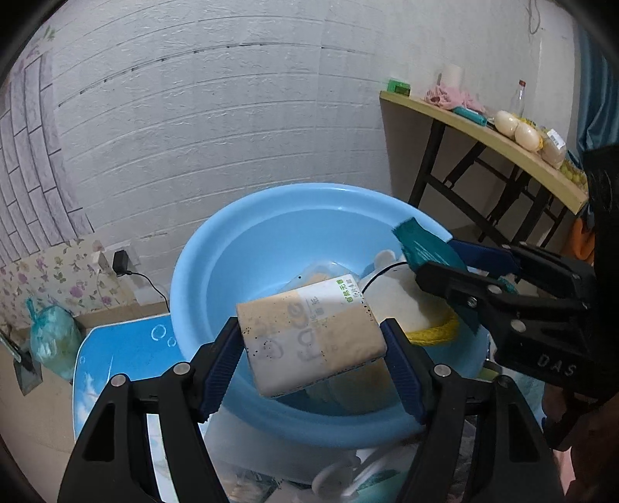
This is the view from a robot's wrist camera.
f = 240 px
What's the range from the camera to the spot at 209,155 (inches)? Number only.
20.5
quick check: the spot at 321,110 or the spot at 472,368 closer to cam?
spot at 472,368
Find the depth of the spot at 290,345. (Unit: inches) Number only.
3.9
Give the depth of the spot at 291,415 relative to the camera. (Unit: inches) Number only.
3.9
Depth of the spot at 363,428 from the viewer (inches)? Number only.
3.7
